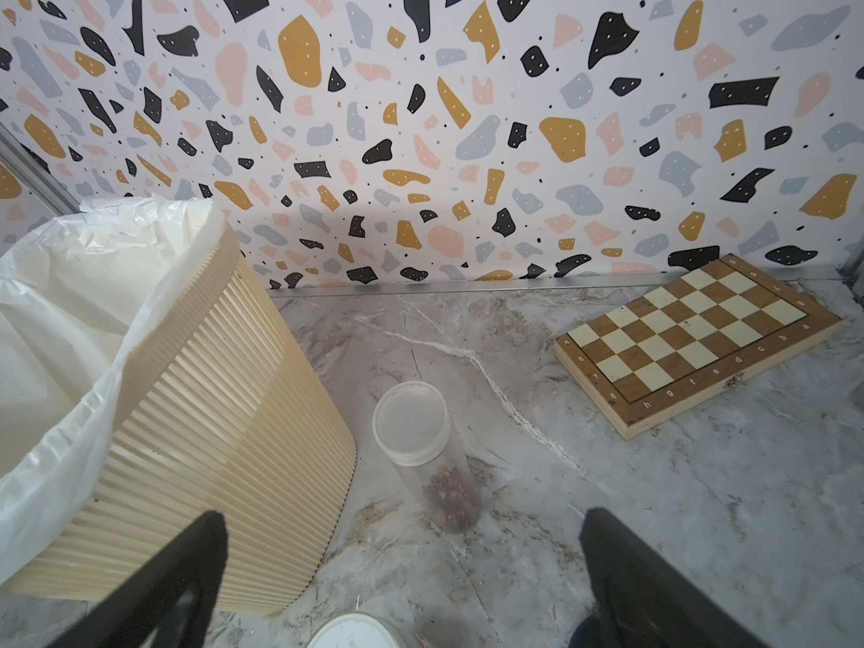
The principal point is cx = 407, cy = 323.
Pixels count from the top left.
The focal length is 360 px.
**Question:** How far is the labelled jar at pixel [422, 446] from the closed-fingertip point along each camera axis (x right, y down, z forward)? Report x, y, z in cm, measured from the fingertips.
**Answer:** (1.0, 2.6, 14.3)

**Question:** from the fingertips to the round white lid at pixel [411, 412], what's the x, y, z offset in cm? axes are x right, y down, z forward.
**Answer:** (0.3, 0.9, 16.1)

